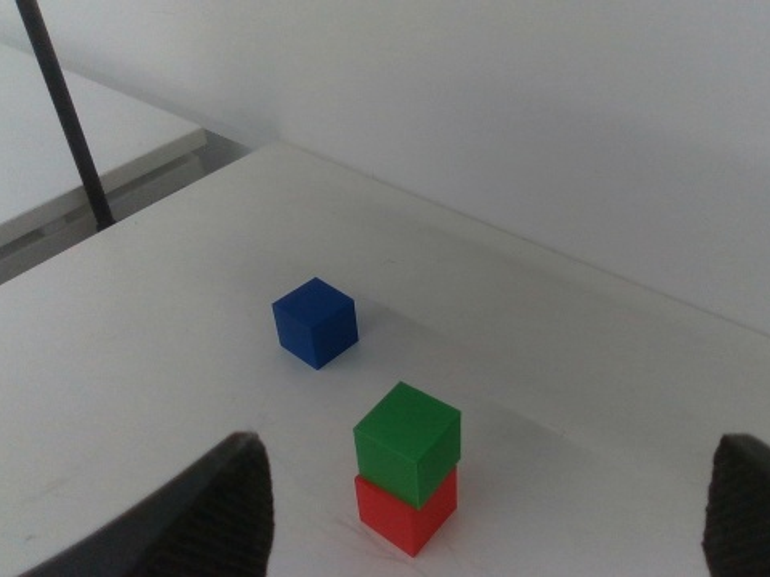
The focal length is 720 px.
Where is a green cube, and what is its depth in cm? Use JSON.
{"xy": [408, 431], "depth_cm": 44.8}
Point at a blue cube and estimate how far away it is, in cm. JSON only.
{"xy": [315, 311], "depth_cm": 60.9}
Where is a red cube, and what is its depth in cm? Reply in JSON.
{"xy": [408, 526], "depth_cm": 48.1}
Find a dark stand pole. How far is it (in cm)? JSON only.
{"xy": [44, 47], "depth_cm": 70.4}
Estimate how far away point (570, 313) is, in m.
0.682
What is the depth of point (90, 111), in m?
0.963
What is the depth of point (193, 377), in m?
0.627
